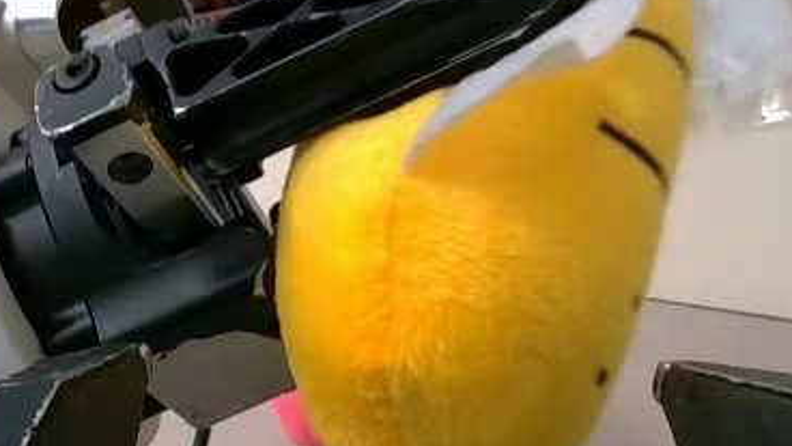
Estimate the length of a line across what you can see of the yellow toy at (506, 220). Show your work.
Physical size ~ 4.8 cm
Opposite edges: (293, 170), (653, 255)
Apparent size = sqrt((653 - 293)**2 + (255 - 170)**2) = 370 px
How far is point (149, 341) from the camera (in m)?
0.139
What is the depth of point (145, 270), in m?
0.138
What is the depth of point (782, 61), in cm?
37.6
